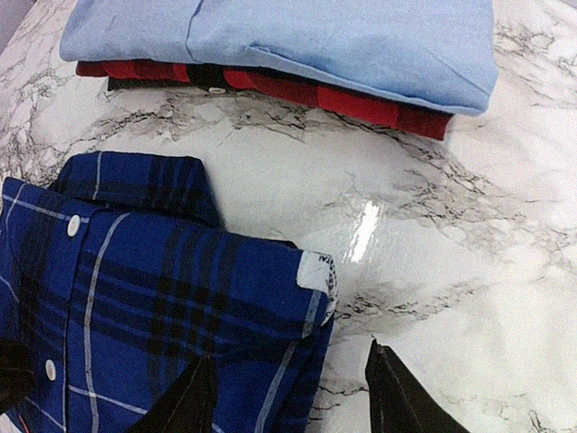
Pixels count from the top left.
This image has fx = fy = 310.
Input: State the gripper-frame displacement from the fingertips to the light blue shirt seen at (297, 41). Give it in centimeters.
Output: 0.5 centimetres right; 10.0 centimetres up; 5.5 centimetres forward.
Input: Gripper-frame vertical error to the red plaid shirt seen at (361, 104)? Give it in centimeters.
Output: 7.4 centimetres up.
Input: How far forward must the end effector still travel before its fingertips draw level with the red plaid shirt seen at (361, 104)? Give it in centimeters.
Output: ~8.0 centimetres.
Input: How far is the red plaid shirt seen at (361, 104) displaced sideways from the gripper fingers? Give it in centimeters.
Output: 3.6 centimetres right.
